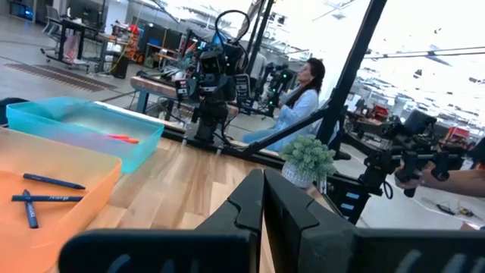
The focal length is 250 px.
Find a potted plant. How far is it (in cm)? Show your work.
Location: (307, 155)
Edges: (285, 145), (326, 177)
Apparent span = sqrt((326 - 285)^2 + (177 - 145)^2) = 52 px
True span: about 14.1 cm
Depth = focal length * true span / apparent span = 250 * 14.1 / 52 = 67.8 cm
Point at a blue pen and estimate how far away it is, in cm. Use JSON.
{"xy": [31, 177], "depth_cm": 38.0}
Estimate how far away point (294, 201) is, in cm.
7.5
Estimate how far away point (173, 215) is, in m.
0.414
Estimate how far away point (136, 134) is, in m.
0.666
